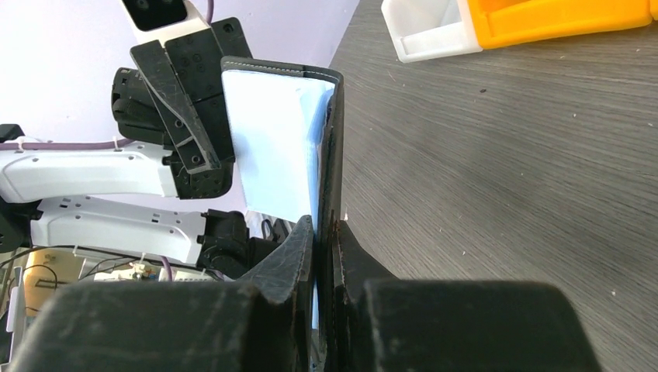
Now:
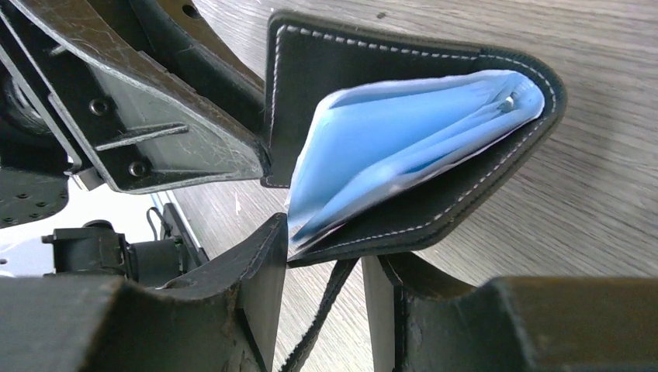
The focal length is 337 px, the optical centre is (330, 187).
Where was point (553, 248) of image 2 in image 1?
[582, 224]
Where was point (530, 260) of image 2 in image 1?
[566, 233]
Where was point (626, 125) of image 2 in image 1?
[628, 150]
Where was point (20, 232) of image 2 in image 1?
[196, 202]
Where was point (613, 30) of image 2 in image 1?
[623, 101]
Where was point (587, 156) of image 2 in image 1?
[606, 168]
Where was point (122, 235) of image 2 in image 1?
[248, 229]
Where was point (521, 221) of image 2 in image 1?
[563, 209]
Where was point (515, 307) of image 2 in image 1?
on the gripper
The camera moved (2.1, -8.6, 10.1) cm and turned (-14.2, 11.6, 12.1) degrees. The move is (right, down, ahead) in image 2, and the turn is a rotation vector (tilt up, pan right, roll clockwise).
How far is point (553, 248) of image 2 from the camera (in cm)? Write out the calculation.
In image 1: (582, 224)
Lens distortion: small
With the camera's turn undone = (582, 224) rotated by (14.2, -11.6, -12.1) degrees = (486, 99)
Shift in y = 99 - 248 = -149 px
Pixels from centre = 99 - 187 = -88 px
Depth = (focal length * move down - pixels from centre * move ahead) / shift = (337 * (-8.6) - (-88) * 10.1) / (-149) = (-2898.2 - (-888.8)) / (-149) = -2009.4 / (-149) = 13.5 cm
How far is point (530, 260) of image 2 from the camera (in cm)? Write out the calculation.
In image 1: (566, 233)
Lens distortion: small
With the camera's turn undone = (566, 233) rotated by (14.2, -11.6, -12.1) degrees = (474, 110)
Shift in y = 110 - 260 = -150 px
Pixels from centre = 110 - 187 = -77 px
Depth = (focal length * move down - pixels from centre * move ahead) / shift = (337 * (-8.6) - (-77) * 10.1) / (-150) = (-2898.2 - (-777.7)) / (-150) = -2120.5 / (-150) = 14.1 cm
